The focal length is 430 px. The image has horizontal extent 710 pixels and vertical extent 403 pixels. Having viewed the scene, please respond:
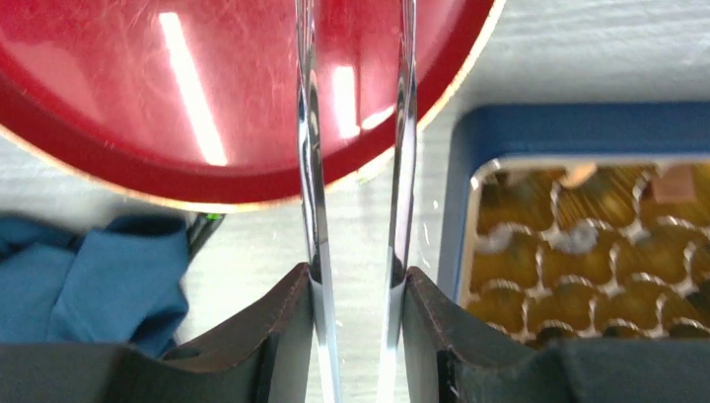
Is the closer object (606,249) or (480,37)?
(480,37)

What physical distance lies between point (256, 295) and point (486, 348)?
0.29 metres

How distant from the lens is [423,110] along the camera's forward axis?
22.0cm

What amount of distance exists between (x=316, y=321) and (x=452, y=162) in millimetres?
146

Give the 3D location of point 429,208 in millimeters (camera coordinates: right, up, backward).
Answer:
(50, -5, -284)

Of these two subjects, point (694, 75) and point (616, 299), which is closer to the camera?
point (694, 75)

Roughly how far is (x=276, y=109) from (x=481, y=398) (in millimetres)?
222

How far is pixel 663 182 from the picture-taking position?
0.703ft

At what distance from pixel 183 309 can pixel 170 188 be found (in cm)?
12.8

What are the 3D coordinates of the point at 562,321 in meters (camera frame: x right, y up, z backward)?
(0.136, -0.079, -0.272)

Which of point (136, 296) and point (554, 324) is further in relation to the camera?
point (136, 296)

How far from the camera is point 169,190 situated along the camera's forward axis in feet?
0.85

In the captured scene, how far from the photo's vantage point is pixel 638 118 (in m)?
0.22

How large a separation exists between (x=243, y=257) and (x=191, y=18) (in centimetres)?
16.3

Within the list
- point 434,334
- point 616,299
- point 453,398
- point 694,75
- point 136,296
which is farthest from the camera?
point 136,296

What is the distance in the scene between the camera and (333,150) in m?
0.26

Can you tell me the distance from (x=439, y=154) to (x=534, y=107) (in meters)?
0.06

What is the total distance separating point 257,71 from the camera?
9.32 inches

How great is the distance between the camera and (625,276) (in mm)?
244

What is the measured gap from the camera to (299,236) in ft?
0.99

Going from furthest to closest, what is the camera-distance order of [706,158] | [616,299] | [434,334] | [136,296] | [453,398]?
[136,296]
[616,299]
[706,158]
[434,334]
[453,398]

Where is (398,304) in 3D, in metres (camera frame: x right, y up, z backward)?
(0.014, -0.032, -0.129)

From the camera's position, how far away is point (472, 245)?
222 mm
